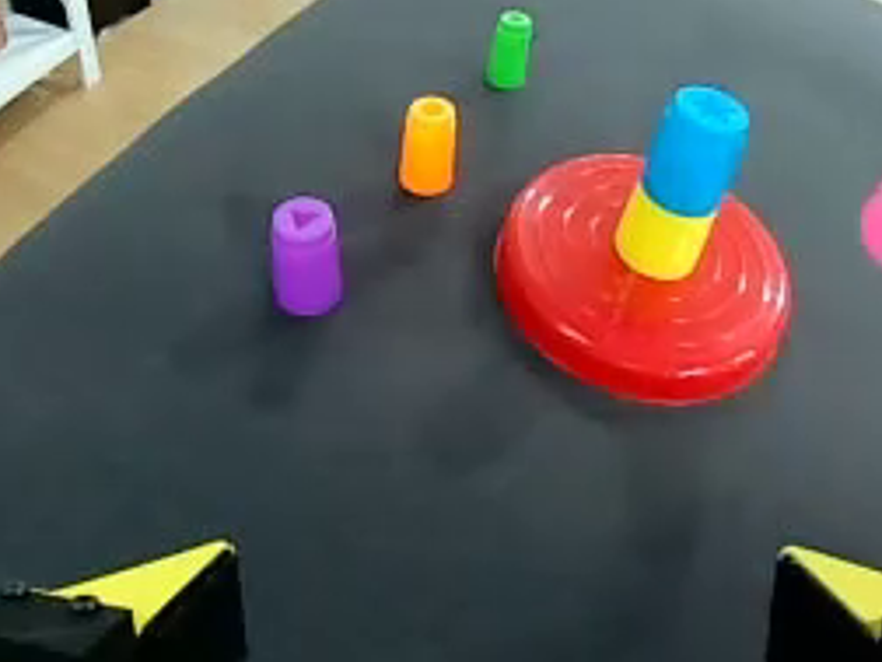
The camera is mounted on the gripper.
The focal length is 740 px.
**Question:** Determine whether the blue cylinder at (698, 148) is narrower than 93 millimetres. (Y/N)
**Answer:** Y.

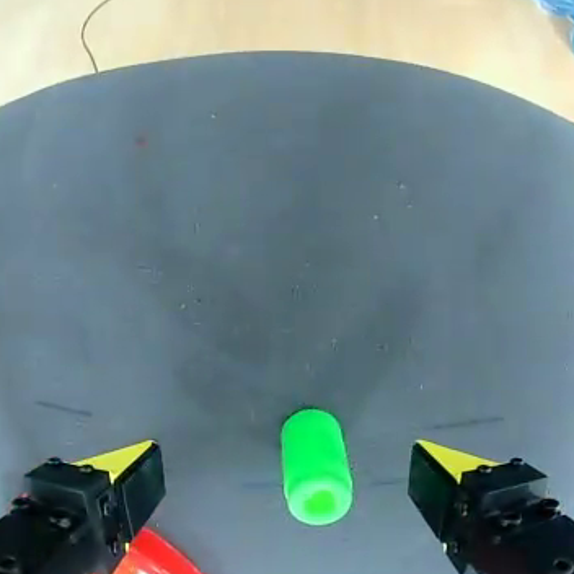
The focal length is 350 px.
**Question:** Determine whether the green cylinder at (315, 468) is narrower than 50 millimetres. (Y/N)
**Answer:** Y.

